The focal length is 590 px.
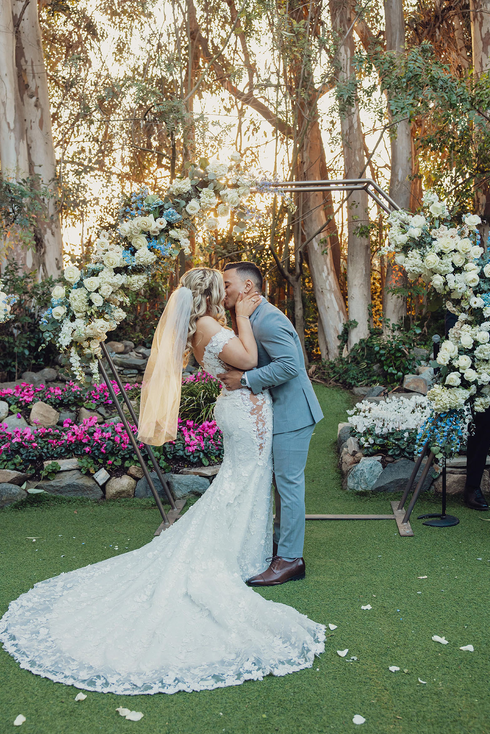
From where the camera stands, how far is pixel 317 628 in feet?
9.22

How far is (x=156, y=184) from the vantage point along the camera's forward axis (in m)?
11.2

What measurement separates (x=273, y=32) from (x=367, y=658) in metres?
9.46

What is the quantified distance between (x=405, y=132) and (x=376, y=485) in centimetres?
683

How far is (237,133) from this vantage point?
34.4ft

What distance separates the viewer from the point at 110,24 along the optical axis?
11407 mm

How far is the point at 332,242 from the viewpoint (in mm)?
11063

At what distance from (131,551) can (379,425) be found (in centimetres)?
263

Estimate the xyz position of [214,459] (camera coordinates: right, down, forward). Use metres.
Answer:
(-0.29, 0.86, 5.49)

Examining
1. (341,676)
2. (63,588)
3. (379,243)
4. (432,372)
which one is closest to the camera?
(341,676)

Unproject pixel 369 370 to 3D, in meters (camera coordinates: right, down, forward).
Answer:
(1.90, 0.05, 9.01)

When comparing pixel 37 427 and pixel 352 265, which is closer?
pixel 37 427

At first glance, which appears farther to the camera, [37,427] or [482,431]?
[37,427]

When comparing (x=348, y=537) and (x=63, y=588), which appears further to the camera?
(x=348, y=537)

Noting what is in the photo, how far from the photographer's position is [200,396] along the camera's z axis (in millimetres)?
6462

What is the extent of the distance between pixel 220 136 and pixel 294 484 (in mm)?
7804

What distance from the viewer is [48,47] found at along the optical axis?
12.2 meters

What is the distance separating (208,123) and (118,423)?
5.96 metres

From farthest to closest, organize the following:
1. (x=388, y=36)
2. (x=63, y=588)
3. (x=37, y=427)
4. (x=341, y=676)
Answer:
(x=388, y=36), (x=37, y=427), (x=63, y=588), (x=341, y=676)

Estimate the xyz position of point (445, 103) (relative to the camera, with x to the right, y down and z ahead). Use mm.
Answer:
(2370, -3117, 6975)

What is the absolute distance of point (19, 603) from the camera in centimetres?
314

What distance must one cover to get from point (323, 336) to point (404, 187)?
2834 mm

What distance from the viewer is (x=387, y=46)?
31.5ft
